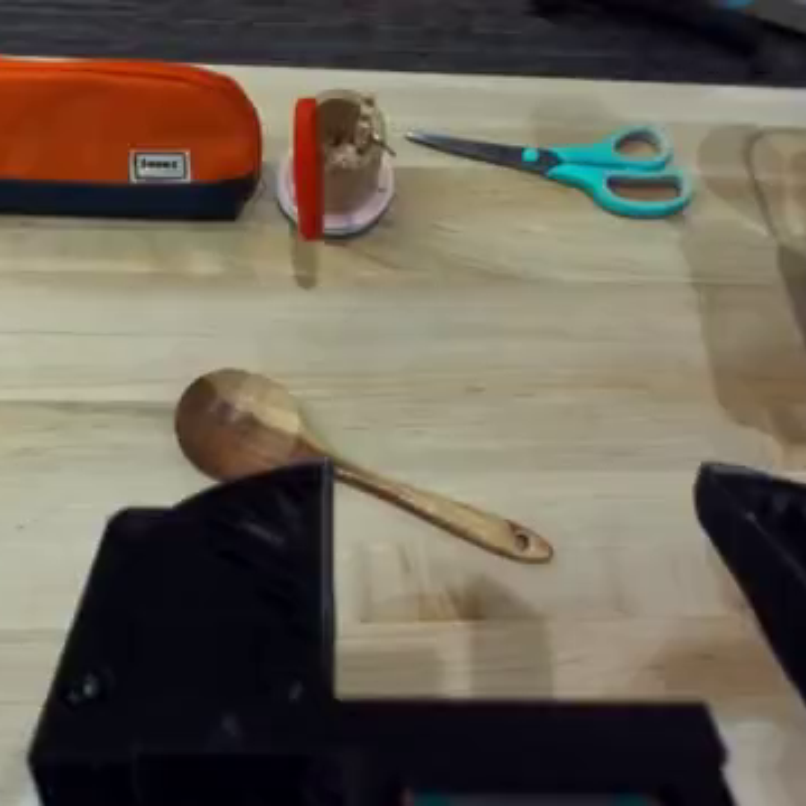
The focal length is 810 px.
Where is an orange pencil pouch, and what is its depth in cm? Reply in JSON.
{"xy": [63, 135], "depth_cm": 50.0}
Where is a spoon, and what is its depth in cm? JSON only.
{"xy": [354, 475], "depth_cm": 49.8}
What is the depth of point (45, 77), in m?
0.474
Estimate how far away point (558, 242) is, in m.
0.580
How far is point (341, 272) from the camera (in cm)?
55.7
